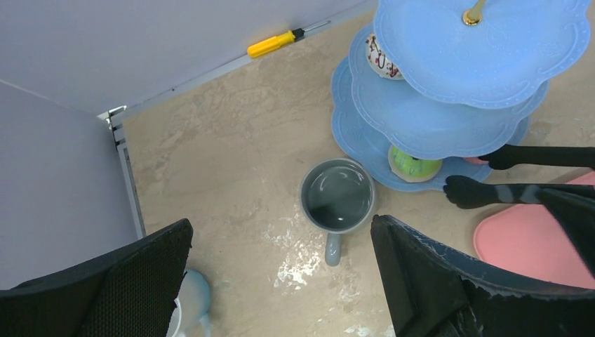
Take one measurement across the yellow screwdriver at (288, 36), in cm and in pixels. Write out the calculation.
Physical size ~ 14.6 cm
Opposite edges: (247, 53), (330, 20)
Size in the image = sqrt((330 - 247)**2 + (53 - 20)**2) = 89 px
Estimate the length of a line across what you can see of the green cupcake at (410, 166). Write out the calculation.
Physical size ~ 6.2 cm
Opposite edges: (389, 160), (436, 174)
Size in the image = sqrt((436 - 389)**2 + (174 - 160)**2) = 49 px
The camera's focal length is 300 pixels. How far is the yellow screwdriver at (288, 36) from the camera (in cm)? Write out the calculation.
Depth = focal length * physical size / size in the image = 300 * 14.6 / 89 = 49.2 cm
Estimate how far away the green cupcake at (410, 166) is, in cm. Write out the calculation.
Depth = focal length * physical size / size in the image = 300 * 6.2 / 49 = 38.0 cm
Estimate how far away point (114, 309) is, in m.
0.082
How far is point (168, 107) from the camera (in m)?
0.521
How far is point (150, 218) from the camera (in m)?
0.497
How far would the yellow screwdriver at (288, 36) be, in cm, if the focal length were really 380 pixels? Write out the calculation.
Depth = focal length * physical size / size in the image = 380 * 14.6 / 89 = 62.3 cm
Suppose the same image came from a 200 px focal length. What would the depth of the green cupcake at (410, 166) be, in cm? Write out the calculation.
Depth = focal length * physical size / size in the image = 200 * 6.2 / 49 = 25.3 cm
